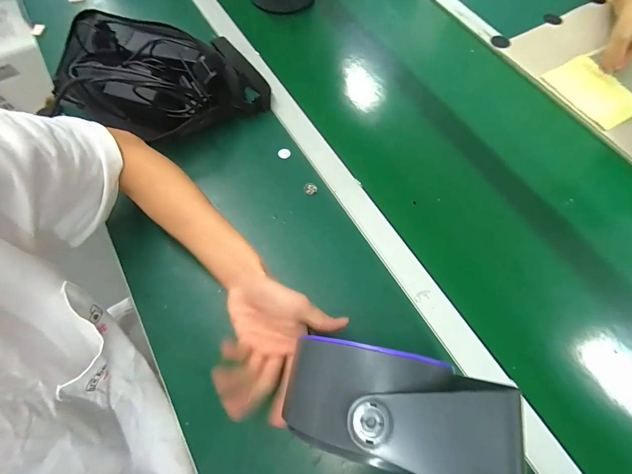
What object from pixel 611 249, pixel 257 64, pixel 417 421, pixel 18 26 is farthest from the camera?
pixel 18 26

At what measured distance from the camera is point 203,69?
43.7 centimetres

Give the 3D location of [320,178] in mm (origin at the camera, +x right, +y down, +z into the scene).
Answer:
(6, -89, 443)

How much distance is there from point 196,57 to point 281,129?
156 millimetres

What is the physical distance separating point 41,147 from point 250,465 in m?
0.373

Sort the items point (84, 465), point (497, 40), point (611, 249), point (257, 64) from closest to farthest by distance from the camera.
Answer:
point (84, 465)
point (611, 249)
point (257, 64)
point (497, 40)

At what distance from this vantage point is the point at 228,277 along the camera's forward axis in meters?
0.317

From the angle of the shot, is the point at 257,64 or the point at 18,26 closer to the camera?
the point at 257,64

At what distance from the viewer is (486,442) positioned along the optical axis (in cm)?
18.9

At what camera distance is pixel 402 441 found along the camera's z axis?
7.38 inches

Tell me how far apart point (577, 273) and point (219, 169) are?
0.529 metres

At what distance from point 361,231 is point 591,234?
33.1 cm

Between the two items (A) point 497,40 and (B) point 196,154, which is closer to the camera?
(B) point 196,154

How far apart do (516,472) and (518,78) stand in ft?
2.085

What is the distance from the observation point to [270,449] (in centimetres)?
33.1

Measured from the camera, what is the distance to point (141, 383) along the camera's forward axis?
36.7cm

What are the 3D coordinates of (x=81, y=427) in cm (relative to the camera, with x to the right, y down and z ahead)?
(-20.8, 16.8, 26.1)

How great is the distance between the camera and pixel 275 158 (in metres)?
0.457

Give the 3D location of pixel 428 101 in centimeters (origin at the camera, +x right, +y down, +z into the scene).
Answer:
(20.7, -25.1, 54.5)

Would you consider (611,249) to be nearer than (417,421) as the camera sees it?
No

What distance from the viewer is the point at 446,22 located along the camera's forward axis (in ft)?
2.157

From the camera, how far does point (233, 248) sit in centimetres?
31.6

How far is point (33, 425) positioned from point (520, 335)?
0.556m
